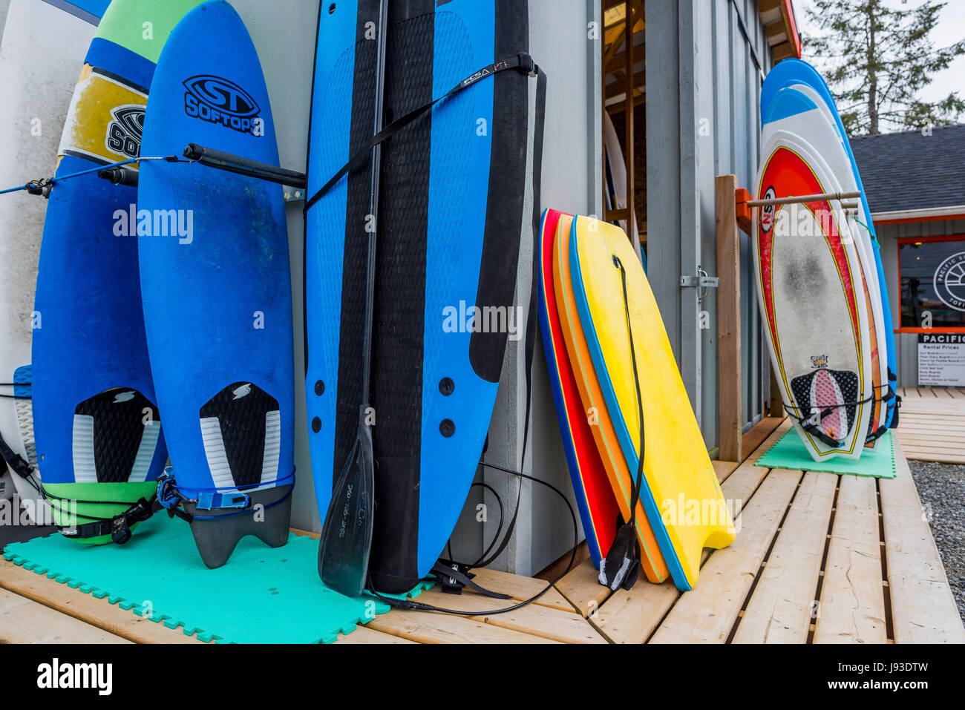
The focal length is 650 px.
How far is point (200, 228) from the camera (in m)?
1.832
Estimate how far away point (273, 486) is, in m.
1.889
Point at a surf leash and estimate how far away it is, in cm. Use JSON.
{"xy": [627, 533], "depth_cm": 162.6}
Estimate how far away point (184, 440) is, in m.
1.762
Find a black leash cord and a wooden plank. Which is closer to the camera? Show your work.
Black leash cord: pixel (514, 607), depth ≈ 148.7 cm
Wooden plank: pixel (727, 321), depth ≈ 319.9 cm
Compare the depths: 148.7 < 319.9
Closer to the camera: black leash cord
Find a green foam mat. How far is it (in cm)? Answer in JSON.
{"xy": [835, 465], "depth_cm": 296.7}
